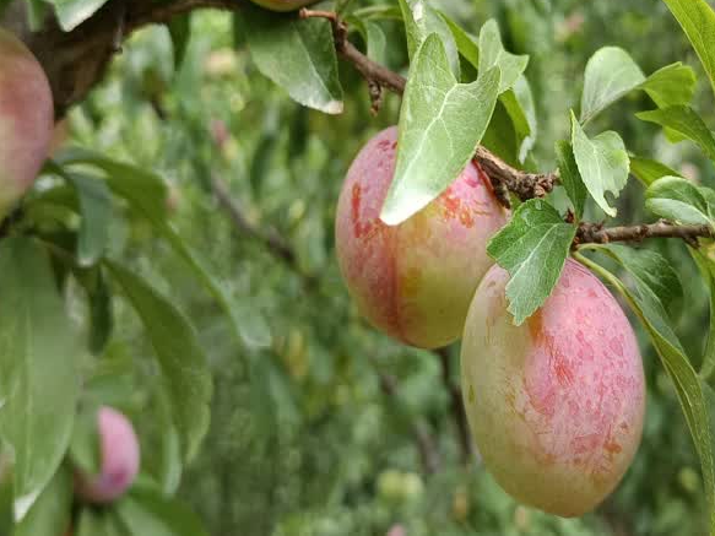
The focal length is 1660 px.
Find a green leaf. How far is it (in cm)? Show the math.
Position in the image: (32, 368)
Opposite edges: (22, 515), (26, 238)
Apparent size = sqrt((26 - 22)**2 + (515 - 238)**2) = 277 px
Real size ~ 6.9 cm
Depth = focal length * real size / apparent size = 1660 * 6.9 / 277 = 41.4 cm
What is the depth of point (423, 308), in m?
0.33
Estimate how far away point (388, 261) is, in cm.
32.3
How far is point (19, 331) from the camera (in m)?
0.42
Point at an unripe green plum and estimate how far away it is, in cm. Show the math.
Position in the image: (552, 390)
Opposite edges: (499, 266), (570, 514)
Apparent size = sqrt((570 - 499)**2 + (514 - 266)**2) = 258 px
Real size ~ 4.8 cm
Depth = focal length * real size / apparent size = 1660 * 4.8 / 258 = 30.9 cm
